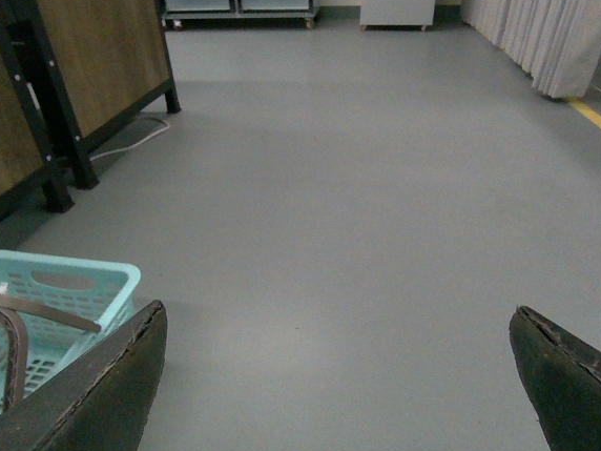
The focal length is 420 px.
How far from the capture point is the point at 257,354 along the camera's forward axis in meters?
0.73

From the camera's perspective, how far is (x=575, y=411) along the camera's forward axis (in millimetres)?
78

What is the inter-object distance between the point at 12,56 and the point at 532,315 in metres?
1.16

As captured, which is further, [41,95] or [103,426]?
[41,95]

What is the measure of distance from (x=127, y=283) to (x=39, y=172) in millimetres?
635

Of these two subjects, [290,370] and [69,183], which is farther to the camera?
[69,183]

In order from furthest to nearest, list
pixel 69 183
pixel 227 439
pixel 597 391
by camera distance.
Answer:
pixel 69 183 > pixel 227 439 > pixel 597 391

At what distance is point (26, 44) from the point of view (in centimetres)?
101.0

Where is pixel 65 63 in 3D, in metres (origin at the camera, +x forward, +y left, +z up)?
(1.095, 0.618, 0.426)

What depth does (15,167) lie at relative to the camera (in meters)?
0.95

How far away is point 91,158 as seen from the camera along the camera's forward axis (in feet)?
4.69

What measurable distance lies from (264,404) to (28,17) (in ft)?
3.33

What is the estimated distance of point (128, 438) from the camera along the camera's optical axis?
0.08 m

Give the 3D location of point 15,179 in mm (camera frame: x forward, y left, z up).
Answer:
(955, 654, 106)

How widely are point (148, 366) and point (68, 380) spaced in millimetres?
19

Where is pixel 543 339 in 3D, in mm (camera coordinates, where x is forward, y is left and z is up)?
(86, -51, -24)

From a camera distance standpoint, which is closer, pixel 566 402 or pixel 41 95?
pixel 566 402

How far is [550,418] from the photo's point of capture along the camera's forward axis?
8.5 centimetres

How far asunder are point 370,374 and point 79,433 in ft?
2.23

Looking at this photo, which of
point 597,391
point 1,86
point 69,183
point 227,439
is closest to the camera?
point 597,391

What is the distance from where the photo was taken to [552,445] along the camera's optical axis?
8.6cm

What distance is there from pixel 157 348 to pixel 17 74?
1114 mm

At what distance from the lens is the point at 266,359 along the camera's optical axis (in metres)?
0.72
